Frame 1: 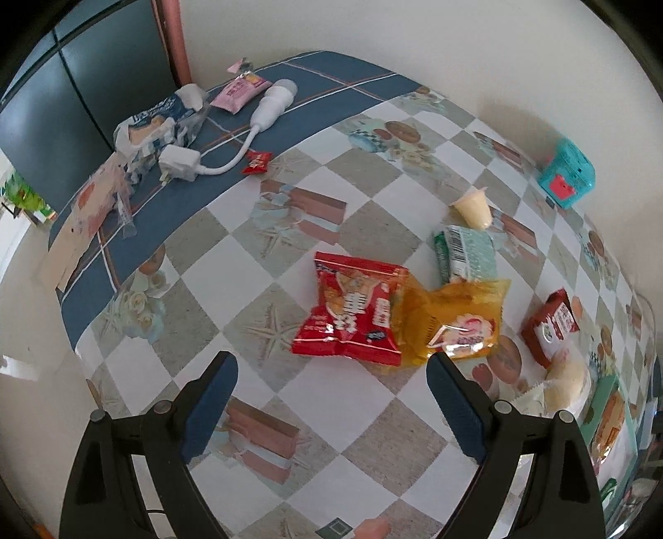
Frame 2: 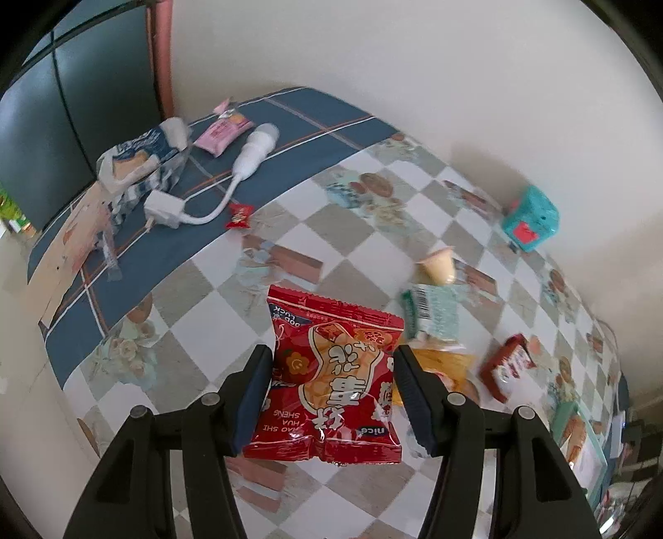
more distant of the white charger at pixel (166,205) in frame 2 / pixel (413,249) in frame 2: pixel (413,249) in frame 2
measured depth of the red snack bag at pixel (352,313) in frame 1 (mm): 158
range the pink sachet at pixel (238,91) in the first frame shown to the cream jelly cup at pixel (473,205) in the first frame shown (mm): 345
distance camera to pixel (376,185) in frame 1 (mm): 249
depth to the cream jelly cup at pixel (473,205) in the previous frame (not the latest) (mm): 211
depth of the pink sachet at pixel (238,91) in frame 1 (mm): 274
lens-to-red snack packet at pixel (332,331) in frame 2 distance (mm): 107
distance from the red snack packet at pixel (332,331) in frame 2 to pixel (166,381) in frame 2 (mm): 181
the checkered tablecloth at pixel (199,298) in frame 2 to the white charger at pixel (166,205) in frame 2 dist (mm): 112
